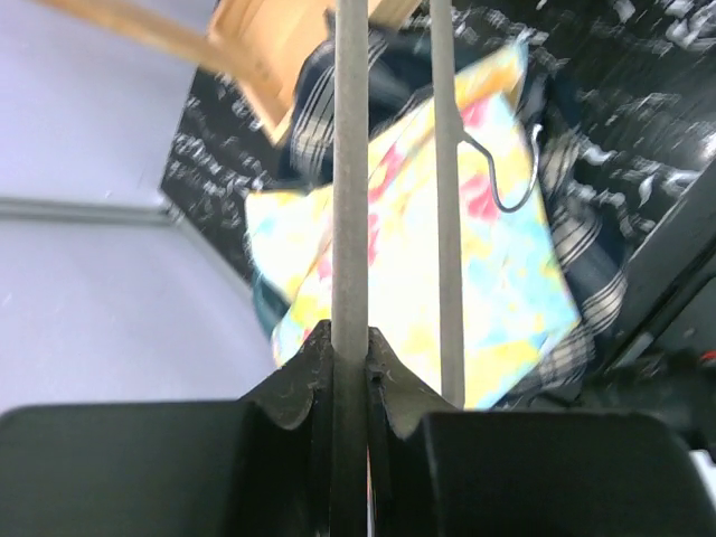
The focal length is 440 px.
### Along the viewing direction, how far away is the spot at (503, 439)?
Approximately 3.2 centimetres.

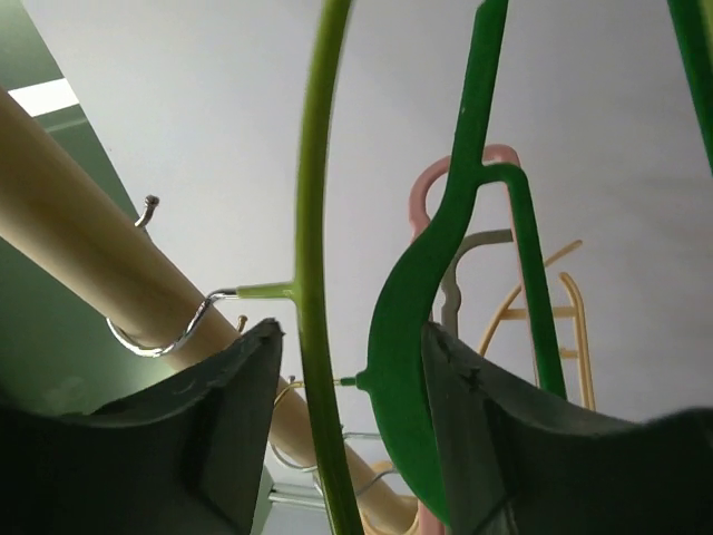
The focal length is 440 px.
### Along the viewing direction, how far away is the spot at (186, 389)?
Approximately 8.4 centimetres.

